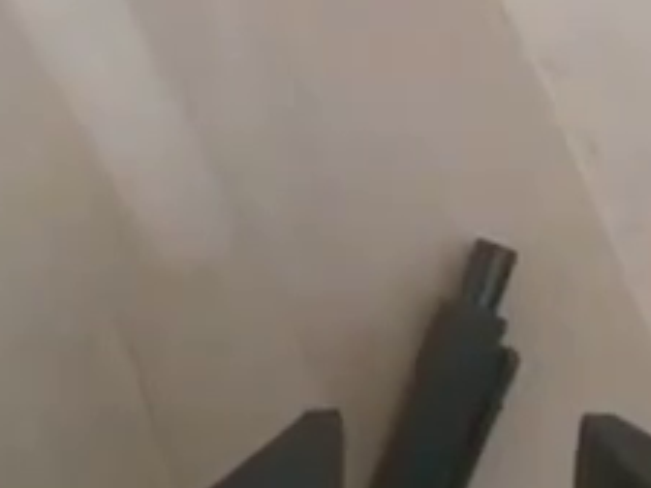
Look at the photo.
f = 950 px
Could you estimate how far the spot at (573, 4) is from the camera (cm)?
About 14cm
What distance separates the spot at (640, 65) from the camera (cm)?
About 14cm
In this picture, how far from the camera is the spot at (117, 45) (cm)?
About 13cm
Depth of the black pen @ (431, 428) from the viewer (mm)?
About 130mm
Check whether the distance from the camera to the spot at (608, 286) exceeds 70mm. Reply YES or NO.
YES
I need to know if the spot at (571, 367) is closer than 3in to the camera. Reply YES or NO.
NO
